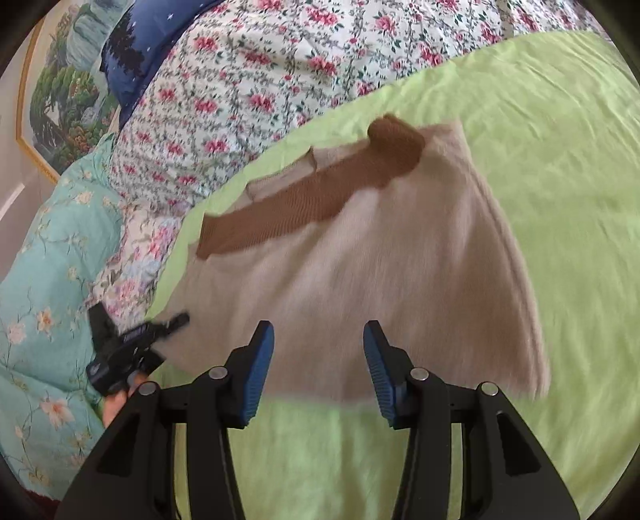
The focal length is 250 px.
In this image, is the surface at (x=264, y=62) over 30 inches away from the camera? No.
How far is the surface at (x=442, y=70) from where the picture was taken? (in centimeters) 27.1 centimeters.
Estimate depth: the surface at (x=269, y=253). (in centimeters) 28.4 centimeters.
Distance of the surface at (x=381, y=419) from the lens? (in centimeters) 14.0 centimeters.
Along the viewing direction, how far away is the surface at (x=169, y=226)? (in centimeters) 63.4 centimeters.
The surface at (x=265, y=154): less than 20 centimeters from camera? No.
